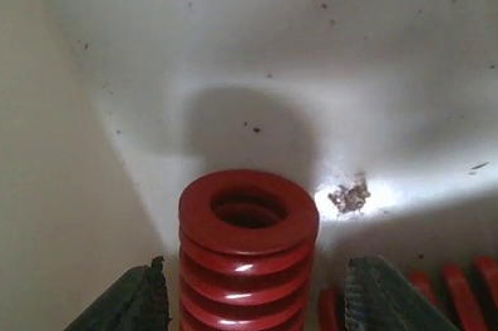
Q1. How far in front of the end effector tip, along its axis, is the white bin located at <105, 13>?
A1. About 3.5 centimetres, forward only.

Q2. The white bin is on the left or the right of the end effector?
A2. Pretty sure it's left.

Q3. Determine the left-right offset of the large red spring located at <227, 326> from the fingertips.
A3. Best guess: 0.3 centimetres to the left.

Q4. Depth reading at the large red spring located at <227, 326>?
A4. It's roughly 9.6 centimetres from the lens.

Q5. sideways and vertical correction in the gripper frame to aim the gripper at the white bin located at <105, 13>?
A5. You'd move 3.1 centimetres to the left and 4.5 centimetres up.

